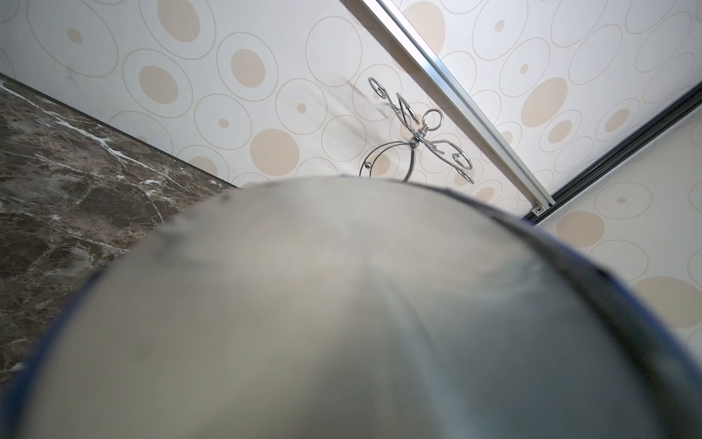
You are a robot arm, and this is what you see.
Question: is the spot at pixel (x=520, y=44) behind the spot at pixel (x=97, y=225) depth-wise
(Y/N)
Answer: Y

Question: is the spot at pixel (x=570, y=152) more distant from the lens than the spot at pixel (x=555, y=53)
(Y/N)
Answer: Y

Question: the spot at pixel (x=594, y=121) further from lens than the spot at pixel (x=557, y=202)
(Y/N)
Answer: N

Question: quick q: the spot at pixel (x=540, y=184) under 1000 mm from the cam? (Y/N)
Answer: Y

